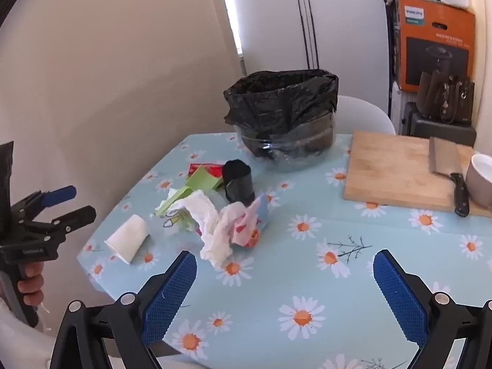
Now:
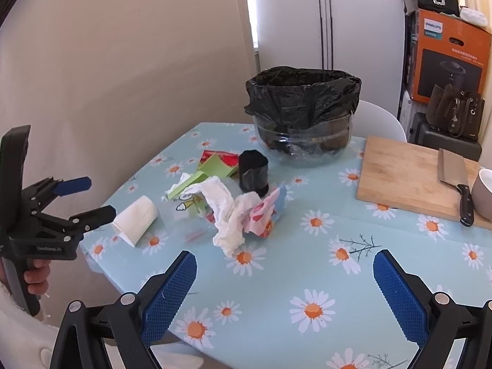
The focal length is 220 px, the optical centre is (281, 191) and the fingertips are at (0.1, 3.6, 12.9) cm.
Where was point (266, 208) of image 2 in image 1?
[249, 217]
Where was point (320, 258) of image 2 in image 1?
[308, 264]
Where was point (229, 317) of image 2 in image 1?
[221, 328]
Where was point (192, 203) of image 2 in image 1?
[178, 219]
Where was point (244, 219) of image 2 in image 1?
[230, 230]
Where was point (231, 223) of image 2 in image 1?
[216, 236]
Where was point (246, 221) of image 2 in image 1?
[232, 232]
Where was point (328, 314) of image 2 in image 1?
[318, 320]
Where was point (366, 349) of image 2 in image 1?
[359, 354]
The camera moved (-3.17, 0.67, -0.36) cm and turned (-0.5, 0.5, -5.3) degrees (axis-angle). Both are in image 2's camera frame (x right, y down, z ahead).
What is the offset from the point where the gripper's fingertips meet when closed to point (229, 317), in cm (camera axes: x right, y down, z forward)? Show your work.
In image 1: (221, 328)
Lens distortion: too large to triangulate
Depth by eye ≈ 25.2 cm
Right of the camera ≈ -6.9 cm
Down from the camera ≈ 16.9 cm
From the fingertips = (right, down, depth) − fingertips = (-6.9, 16.9, 25.2) − (0.1, 3.6, 12.9) = (-7.0, 13.3, 12.3) cm
Between the fingers? no
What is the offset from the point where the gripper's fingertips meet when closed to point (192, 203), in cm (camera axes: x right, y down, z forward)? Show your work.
In image 1: (178, 219)
Lens distortion: too large to triangulate
Depth by eye ≈ 32.6 cm
Right of the camera ≈ -14.2 cm
Down from the camera ≈ 1.9 cm
From the fingertips = (right, down, depth) − fingertips = (-14.2, 1.9, 32.6) − (0.1, 3.6, 12.9) = (-14.3, -1.7, 19.7) cm
Between the fingers? no
